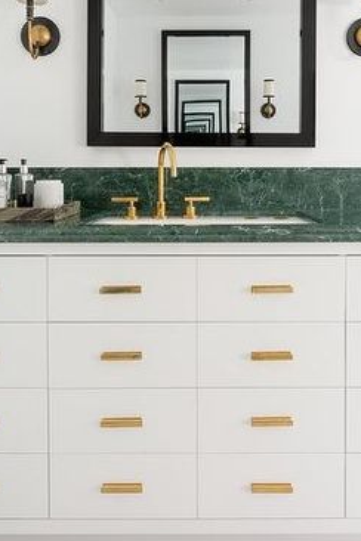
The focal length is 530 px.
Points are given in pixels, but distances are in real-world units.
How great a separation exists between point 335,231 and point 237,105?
2.58ft

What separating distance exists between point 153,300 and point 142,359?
17 cm

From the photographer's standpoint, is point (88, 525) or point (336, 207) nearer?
point (88, 525)

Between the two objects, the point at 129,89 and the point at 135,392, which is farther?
the point at 129,89

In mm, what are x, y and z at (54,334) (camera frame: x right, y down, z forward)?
(-357, 172, 1587)

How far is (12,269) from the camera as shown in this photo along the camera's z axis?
156 centimetres

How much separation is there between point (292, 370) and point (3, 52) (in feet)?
5.23

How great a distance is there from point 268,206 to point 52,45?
41.7 inches

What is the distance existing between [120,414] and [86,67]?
4.20ft

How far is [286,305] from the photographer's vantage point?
5.09ft

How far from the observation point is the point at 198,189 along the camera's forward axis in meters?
2.09

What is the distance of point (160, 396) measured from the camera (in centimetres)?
161

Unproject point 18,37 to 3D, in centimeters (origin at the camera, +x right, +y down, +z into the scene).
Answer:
(-64, -92, 202)

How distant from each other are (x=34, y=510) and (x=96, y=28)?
64.1 inches

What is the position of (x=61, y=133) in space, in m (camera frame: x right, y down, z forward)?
(-0.47, -0.55, 2.08)

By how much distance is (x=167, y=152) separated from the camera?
1.98m

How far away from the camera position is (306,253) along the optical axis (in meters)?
1.53

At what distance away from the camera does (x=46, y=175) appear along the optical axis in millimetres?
2093

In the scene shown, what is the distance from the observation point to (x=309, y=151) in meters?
2.06

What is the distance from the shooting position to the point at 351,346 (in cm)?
157

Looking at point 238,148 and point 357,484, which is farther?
point 238,148
